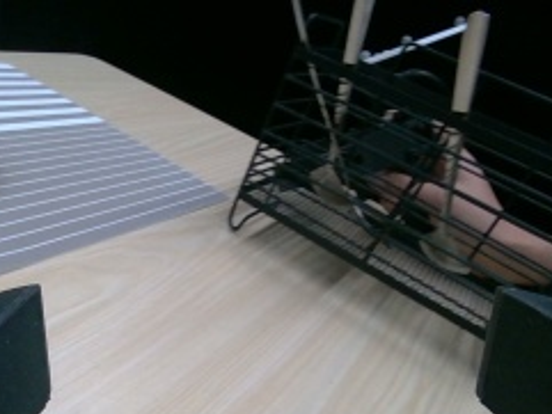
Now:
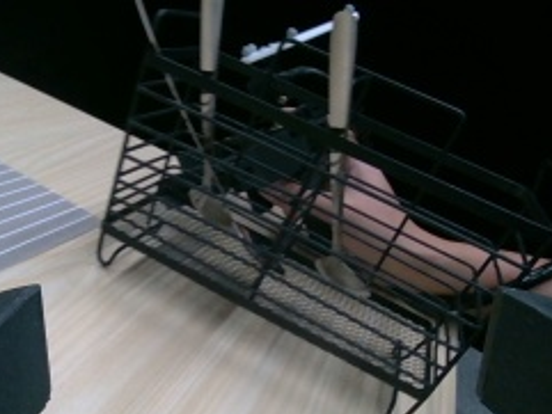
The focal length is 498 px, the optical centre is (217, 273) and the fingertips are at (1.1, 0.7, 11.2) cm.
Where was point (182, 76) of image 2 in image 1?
[326, 68]
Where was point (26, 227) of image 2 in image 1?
[169, 194]
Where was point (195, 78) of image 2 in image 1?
[339, 70]
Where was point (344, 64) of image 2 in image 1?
[473, 54]
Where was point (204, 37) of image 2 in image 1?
[351, 34]
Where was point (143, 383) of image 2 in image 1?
[266, 323]
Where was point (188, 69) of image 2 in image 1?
[334, 62]
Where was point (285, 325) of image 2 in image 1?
[393, 285]
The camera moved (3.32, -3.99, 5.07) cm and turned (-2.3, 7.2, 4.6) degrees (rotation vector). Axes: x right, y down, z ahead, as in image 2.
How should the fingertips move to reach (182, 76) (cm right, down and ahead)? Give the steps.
In image 1: (326, 68)
Lens distortion: small
With the camera's turn undone = (326, 68) rotated by (2.3, -7.2, -4.6) degrees = (246, 42)
Shift in x = 246 - 182 = 64 px
Pixels from centre = 246 - 217 = 29 px
Depth = (focal length · move right - pixels from centre · move ahead) / shift = (498 · 3.32 - 29 · 5.07) / 64 = (1653.36 - 147.03) / 64 = 1506.33 / 64 = 23.5 cm
Right of the camera = (x - centre x) · depth / focal length = (182 - 217) · 23.5 / 498 = -1.7 cm
Down from the camera = (y - centre y) · depth / focal length = (76 - 273) · 23.5 / 498 = -9.3 cm
Offset = (right, down, depth) - fingertips = (-1.7, -9.3, 23.5) - (1.1, 0.7, 11.2) = (-2.8, -10.0, 12.3) cm
Would the fingertips close on that exact spot? no
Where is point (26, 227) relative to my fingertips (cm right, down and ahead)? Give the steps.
In image 1: (169, 194)
Lens distortion: small
With the camera's turn undone = (169, 194) rotated by (2.3, -7.2, -4.6) degrees = (97, 178)
Shift in x = 97 - 26 = 71 px
Pixels from centre = 97 - 217 = -120 px
Depth = (focal length · move right - pixels from centre · move ahead) / shift = (498 · 3.32 - (-120) · 5.07) / 71 = (1653.36 - (-608.4)) / 71 = 2261.76 / 71 = 31.9 cm
Right of the camera = (x - centre x) · depth / focal length = (26 - 217) · 31.9 / 498 = -12.2 cm
Down from the camera = (y - centre y) · depth / focal length = (227 - 273) · 31.9 / 498 = -2.9 cm
Offset = (right, down, depth) - fingertips = (-12.2, -2.9, 31.9) - (1.1, 0.7, 11.2) = (-13.3, -3.6, 20.7) cm
Would the fingertips close on that exact spot? no
